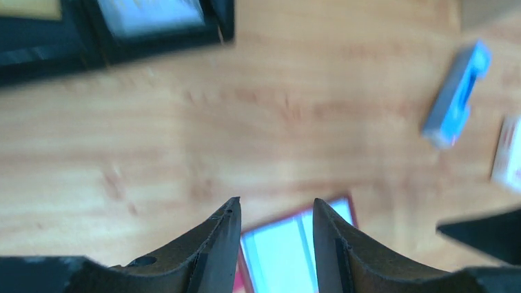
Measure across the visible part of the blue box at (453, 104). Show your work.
Actual span ≈ 17.2 cm
Edges: (434, 145), (483, 43)
Apparent span = √((483 - 434)² + (145 - 43)²) = 113 px
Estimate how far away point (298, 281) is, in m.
0.35
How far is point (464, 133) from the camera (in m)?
0.47
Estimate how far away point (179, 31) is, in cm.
27.0
